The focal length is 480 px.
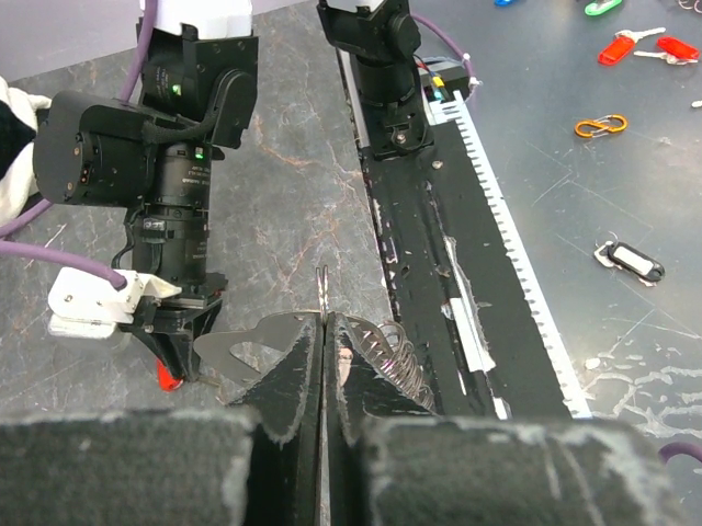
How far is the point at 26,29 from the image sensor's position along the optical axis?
2.391 ft

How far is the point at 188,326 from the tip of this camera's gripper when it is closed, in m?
0.224

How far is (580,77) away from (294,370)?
57.8 centimetres

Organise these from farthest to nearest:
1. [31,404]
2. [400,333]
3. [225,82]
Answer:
[31,404], [400,333], [225,82]

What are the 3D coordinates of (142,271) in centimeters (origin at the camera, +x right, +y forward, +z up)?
(-15.4, 34.2, -0.6)

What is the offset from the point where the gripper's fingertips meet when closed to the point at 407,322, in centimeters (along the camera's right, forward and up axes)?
(5.9, 28.1, -3.5)

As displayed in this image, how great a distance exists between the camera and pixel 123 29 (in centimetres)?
75.6

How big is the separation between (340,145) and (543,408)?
13.87 inches

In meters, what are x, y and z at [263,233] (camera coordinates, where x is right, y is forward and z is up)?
(-0.095, 0.509, 0.031)

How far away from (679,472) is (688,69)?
0.429m

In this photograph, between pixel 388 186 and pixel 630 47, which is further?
pixel 630 47

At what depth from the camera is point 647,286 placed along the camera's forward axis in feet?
1.349

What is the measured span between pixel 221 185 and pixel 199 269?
0.745 feet

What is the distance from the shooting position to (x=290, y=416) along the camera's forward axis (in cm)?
7.5

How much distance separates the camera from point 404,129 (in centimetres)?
53.8

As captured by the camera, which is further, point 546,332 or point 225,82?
point 546,332

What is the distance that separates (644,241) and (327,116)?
36.8 cm

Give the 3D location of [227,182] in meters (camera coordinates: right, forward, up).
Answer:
(-0.147, 0.557, 0.096)

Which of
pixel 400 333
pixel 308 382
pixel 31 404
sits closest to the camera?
pixel 308 382

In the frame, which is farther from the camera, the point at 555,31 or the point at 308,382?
the point at 555,31

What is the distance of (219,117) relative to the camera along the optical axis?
32.4 cm

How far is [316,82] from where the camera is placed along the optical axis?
625 mm

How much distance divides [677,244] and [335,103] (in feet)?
1.303

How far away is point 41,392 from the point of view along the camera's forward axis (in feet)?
1.477

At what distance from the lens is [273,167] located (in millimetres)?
557

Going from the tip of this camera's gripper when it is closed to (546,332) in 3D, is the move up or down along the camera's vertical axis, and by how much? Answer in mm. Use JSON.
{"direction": "down", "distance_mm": 40}

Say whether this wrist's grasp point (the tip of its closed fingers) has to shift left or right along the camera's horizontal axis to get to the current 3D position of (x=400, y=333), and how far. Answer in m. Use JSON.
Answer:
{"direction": "right", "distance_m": 0.050}
